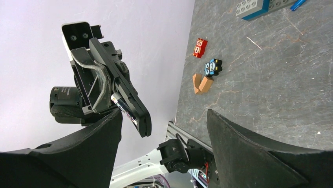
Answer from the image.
(1) Left or right: where is the remote control at column 141, row 119 relative to the jaws?
Solution: For the remote control at column 141, row 119, it's left.
(2) How far ahead of your fingertips is the blue-and-black figure block at column 212, row 66, counting only the way the gripper faces?
Solution: I'd say 0.335 meters.
(3) left or right of the jaws: the blue-and-black figure block at column 212, row 66
Solution: Looks like right.
